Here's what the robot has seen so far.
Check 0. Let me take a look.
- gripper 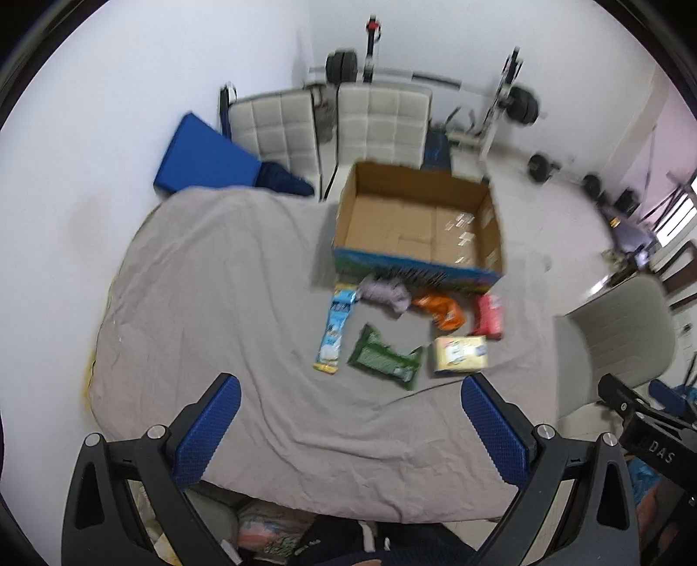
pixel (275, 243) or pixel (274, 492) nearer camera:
pixel (274, 492)
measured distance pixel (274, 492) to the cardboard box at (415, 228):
63.5 centimetres
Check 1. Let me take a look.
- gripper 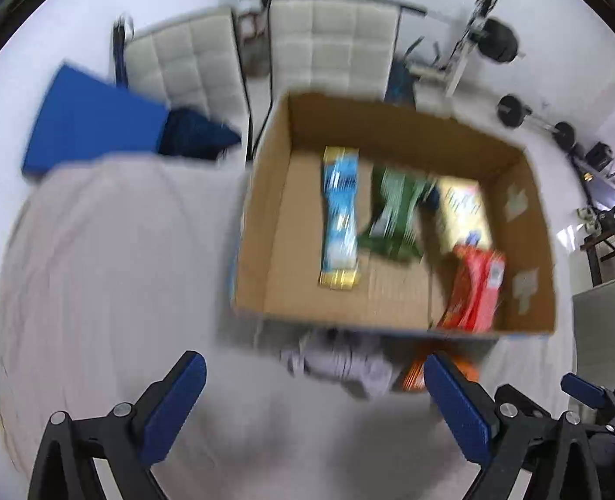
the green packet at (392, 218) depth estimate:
29.1 centimetres
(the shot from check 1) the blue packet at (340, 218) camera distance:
30.6 centimetres
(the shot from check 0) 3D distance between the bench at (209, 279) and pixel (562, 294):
187.3 centimetres
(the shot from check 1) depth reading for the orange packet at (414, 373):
25.5 centimetres
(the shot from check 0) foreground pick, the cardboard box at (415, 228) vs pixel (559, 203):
the cardboard box at (415, 228)
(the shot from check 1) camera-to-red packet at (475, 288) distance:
25.3 centimetres
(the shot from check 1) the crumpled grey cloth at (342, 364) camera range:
24.7 centimetres
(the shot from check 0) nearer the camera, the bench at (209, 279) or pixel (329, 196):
the bench at (209, 279)
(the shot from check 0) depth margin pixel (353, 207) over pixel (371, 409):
18.0 centimetres
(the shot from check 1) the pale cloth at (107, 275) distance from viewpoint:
30.0 centimetres
